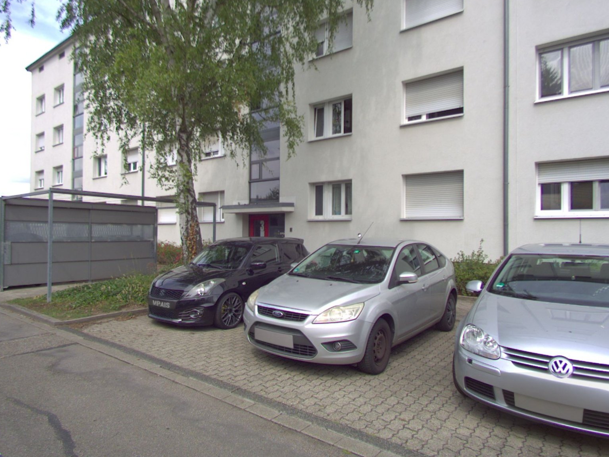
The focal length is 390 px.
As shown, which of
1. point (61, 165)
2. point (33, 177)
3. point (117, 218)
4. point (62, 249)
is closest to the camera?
point (62, 249)

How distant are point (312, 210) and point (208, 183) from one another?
5482 millimetres

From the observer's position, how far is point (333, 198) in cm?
1391

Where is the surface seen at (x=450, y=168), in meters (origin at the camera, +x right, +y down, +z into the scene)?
(4.02, -1.60, 11.25)

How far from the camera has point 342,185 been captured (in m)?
13.5

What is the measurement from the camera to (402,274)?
494 cm

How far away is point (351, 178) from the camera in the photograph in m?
13.0

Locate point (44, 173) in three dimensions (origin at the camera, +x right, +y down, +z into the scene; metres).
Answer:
(-19.22, -3.93, 27.71)

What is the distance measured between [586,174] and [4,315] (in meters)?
12.8

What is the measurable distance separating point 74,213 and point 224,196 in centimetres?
666

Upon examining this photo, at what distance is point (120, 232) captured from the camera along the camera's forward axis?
11855mm

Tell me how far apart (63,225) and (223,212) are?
6.04m

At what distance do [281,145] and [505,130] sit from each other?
7.31 meters

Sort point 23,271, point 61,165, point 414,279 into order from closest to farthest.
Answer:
1. point 414,279
2. point 23,271
3. point 61,165

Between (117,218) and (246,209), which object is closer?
(117,218)

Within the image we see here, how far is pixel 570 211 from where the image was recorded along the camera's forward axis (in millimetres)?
9942

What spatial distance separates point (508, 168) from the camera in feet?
34.0

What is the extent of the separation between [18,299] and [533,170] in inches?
486

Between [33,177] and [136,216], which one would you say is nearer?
[136,216]

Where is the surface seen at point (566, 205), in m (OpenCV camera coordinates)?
(6.24, -0.54, 9.96)

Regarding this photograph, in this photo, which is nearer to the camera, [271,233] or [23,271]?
[23,271]

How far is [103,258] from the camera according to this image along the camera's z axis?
11415 millimetres

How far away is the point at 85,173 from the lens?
78.6ft
